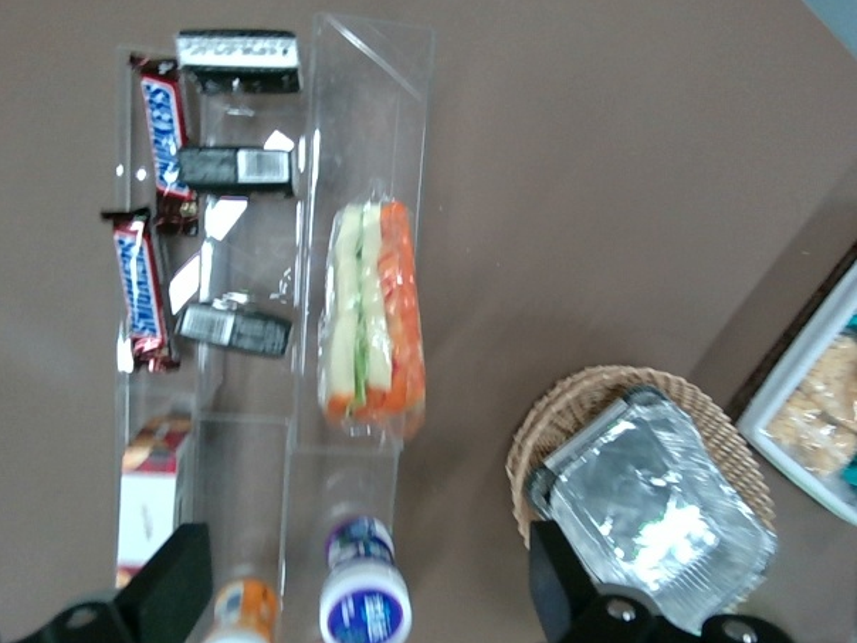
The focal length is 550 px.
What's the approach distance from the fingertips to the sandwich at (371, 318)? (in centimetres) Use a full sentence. The approach depth from the fingertips to the sandwich at (371, 318) is about 15.4 cm.
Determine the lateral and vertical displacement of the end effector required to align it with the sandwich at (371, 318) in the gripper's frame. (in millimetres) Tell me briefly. Go 12 mm left and 45 mm up.
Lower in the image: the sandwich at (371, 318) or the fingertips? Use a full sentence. The fingertips are lower in the image.
